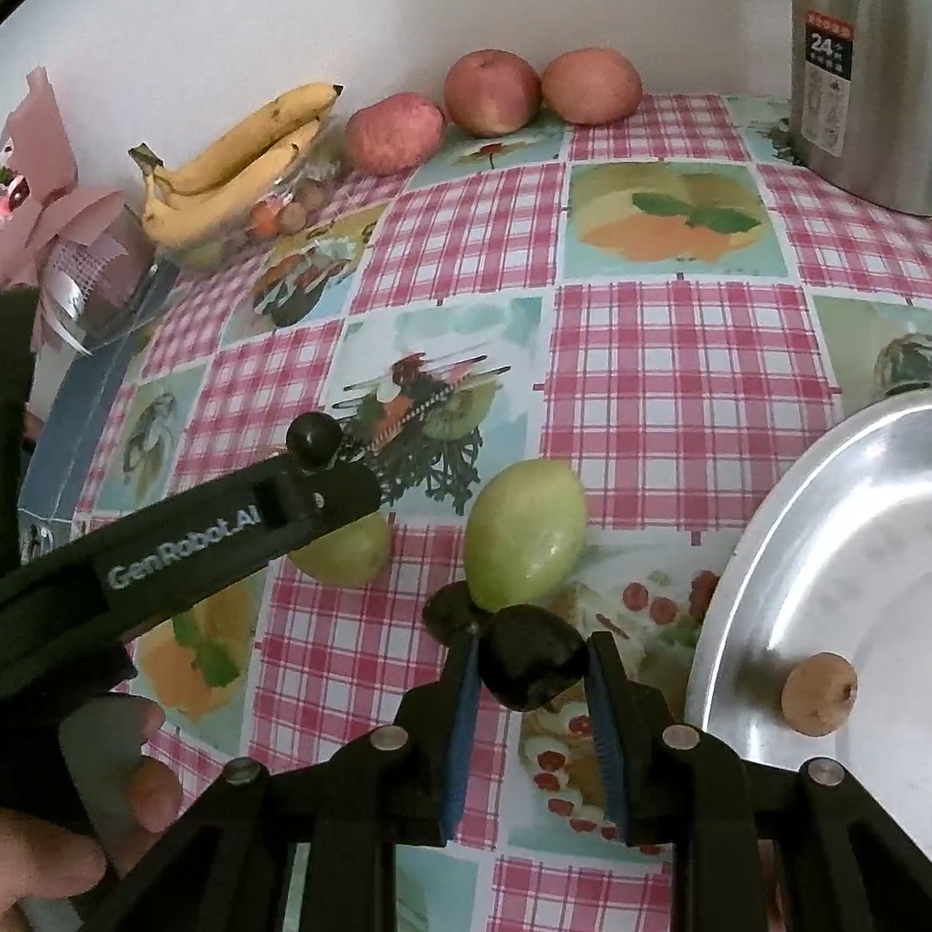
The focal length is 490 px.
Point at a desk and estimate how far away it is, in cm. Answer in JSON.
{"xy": [688, 357], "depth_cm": 19.3}
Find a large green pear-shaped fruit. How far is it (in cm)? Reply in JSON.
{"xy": [524, 531], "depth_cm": 15.1}
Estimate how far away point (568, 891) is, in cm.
13.9
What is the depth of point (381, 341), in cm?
24.2
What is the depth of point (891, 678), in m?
0.13
